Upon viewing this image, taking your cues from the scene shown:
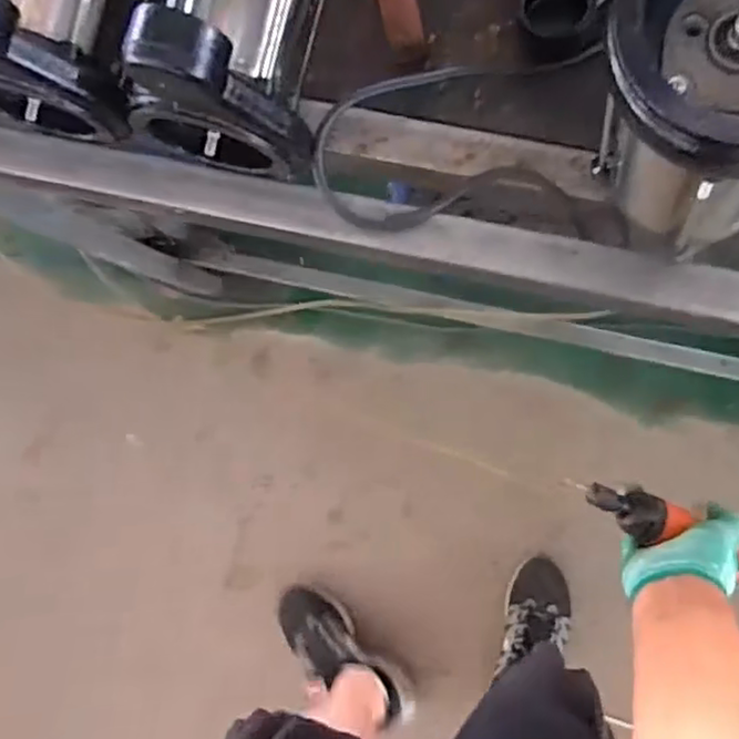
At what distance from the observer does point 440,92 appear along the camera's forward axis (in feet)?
1.787

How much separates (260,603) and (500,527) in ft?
1.543

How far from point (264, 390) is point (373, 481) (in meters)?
0.254

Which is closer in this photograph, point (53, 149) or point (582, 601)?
point (53, 149)

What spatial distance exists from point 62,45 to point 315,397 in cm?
85.7

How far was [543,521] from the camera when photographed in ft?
3.991

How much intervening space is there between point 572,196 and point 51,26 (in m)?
0.369

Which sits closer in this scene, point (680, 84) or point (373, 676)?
point (680, 84)

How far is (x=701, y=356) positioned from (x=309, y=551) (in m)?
0.746

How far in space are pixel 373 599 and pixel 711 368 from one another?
2.258 ft

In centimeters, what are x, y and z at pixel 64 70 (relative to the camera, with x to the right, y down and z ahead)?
(-19.2, -19.3, 50.2)

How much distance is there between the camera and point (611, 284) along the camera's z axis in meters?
0.510

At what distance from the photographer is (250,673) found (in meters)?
1.416

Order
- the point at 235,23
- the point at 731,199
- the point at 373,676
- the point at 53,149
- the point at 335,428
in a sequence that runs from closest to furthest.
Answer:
the point at 731,199, the point at 235,23, the point at 53,149, the point at 373,676, the point at 335,428

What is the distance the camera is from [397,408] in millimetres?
1299

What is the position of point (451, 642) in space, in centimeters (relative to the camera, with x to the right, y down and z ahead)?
(14.4, 45.9, 124.6)

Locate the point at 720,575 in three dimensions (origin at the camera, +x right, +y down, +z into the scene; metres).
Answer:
(0.271, 0.159, 0.540)

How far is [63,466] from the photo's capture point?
1540mm

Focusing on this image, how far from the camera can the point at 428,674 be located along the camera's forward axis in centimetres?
124.1

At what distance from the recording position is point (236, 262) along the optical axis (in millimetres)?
1254

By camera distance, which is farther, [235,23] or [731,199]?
[235,23]

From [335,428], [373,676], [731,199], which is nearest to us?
[731,199]

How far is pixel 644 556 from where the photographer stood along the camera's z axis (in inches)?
22.42
